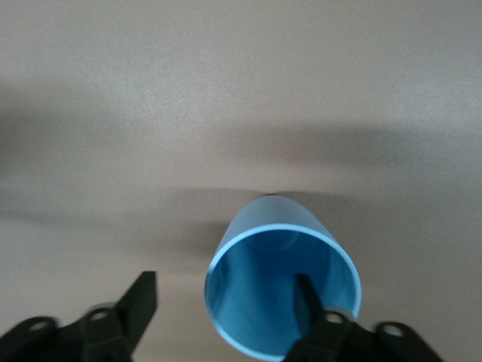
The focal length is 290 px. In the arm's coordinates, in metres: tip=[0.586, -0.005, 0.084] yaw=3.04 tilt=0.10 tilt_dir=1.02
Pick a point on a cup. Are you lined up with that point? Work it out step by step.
Cup: at (282, 257)
Spot straight below the gripper: (225, 294)
Offset right in the image ~ 0.040 m
Offset up in the image ~ -0.014 m (measured in the arm's xy plane; from this camera angle, the point appears above the landing spot)
Image right, in the arm's axes = (cos(yaw), sin(yaw)) = (cos(3.04), sin(3.04)) = (-0.995, 0.101)
Image up, in the arm's axes = (-sin(yaw), cos(yaw)) = (-0.101, -0.995)
Move = offset right * image right + offset up * image up = 0.040 * (-0.995, 0.101) + (-0.014) * (-0.101, -0.995) = (-0.038, 0.018) m
Target = tip + move = (0.586, -0.005) + (-0.038, 0.018) = (0.548, 0.013) m
Distance to move = sqrt((-0.038)**2 + 0.018**2) = 0.042 m
Lined up (within 0.02 m)? 0.042 >= 0.02, so no
